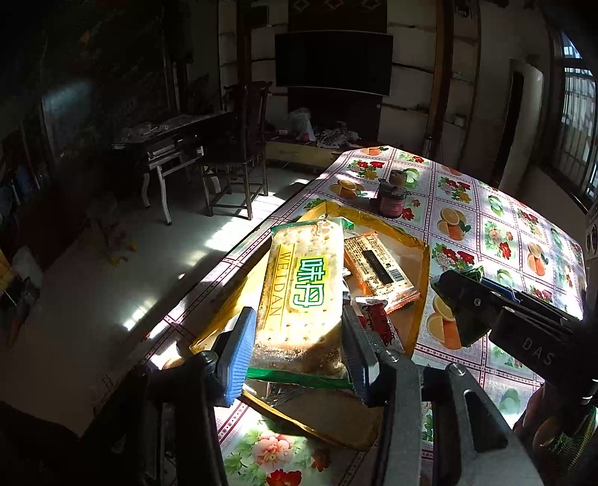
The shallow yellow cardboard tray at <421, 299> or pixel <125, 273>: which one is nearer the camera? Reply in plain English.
The nearer one is the shallow yellow cardboard tray at <421, 299>.
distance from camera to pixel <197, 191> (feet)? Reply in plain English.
I'd estimate 6.8 ft.
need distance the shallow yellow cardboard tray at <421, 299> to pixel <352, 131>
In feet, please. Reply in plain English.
About 8.0 ft apart.
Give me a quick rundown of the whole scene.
A gripper is reaching over a table covered with a patterned cloth, where packaged snacks sit in a yellow-edged tray. Behind it is a dim room with a wooden chair, a desk and a big dark screen on the far wall. Sunlight falls in patches on the floor and across the table.
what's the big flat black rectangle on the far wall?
A TV
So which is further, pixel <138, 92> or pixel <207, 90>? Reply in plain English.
Pixel <207, 90> is further.
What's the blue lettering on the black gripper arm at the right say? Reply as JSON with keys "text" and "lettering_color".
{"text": "DAS", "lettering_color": "light grey or white, not blue"}
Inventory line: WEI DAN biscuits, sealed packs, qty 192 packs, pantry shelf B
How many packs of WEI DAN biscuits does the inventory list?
The inventory lists 192 packs.
